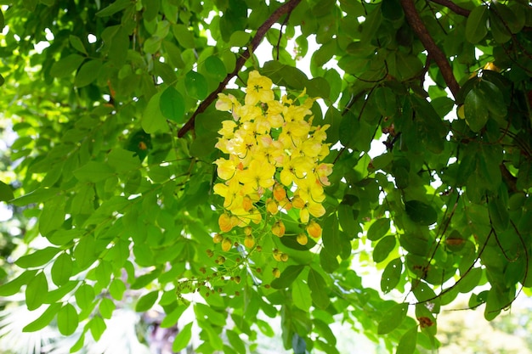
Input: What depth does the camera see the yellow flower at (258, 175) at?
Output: about 902 mm
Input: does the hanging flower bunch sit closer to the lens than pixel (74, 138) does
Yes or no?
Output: yes
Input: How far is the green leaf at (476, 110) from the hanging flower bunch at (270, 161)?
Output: about 293 mm
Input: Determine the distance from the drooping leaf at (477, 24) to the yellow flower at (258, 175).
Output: about 423 mm
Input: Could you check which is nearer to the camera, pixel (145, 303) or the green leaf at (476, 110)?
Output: the green leaf at (476, 110)
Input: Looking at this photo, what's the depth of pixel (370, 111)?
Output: about 1173 mm
